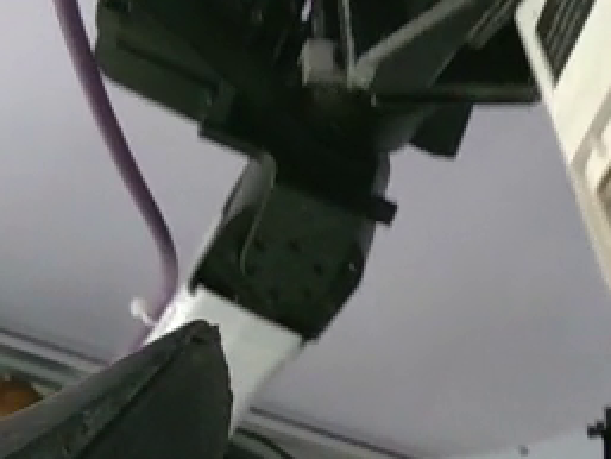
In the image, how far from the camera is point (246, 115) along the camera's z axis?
14.63 inches

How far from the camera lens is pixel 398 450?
0.892 metres

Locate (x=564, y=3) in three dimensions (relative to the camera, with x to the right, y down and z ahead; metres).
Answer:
(0.052, -0.045, 0.200)

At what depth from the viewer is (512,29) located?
27.0 centimetres

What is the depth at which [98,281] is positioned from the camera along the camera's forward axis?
85.5cm

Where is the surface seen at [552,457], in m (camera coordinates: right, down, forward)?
(0.124, 0.114, 0.502)

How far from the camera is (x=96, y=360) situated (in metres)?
0.883

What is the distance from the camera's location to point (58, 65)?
30.70 inches

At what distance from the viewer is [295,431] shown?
886 millimetres

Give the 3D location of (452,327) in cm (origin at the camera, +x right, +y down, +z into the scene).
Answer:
(12.1, 7.9, 82.7)

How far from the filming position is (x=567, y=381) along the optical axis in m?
0.835

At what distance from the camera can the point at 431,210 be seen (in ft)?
2.572
